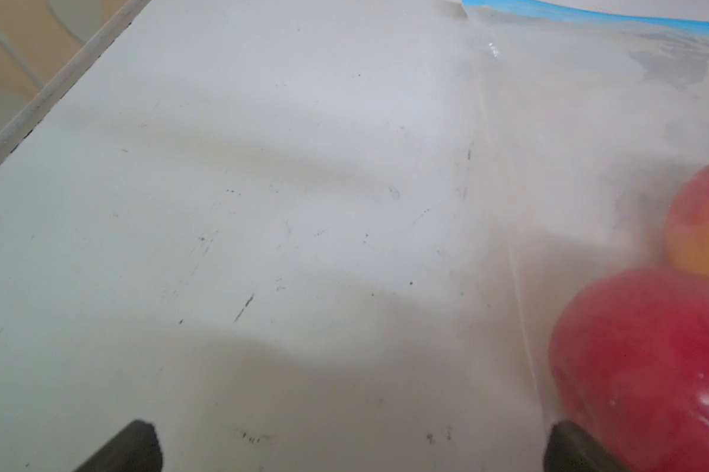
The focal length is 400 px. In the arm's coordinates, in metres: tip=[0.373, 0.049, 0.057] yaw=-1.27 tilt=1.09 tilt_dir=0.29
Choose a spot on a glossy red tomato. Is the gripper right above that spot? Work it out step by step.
Glossy red tomato: pixel (685, 378)
Going straight down, the gripper lands at: (347, 469)
Gap right in the image ≈ 0.084 m
Gap up in the image ≈ 0.013 m
Image right, in the arm's axes = (cos(yaw), sin(yaw)) = (cos(-1.27), sin(-1.27)) = (0.296, -0.955)
Image up, in the arm's axes = (-sin(yaw), cos(yaw)) = (0.955, 0.296)
Move = gap right · image right + gap up · image up = 0.084 · (0.296, -0.955) + 0.013 · (0.955, 0.296) = (0.037, -0.076) m
Target = tip + move = (0.373, 0.049) + (0.037, -0.076) = (0.410, -0.027) m
Distance to move = √(0.037² + (-0.076)²) = 0.085 m
Lined up (within 0.02 m)? 0.085 ≥ 0.02, so no
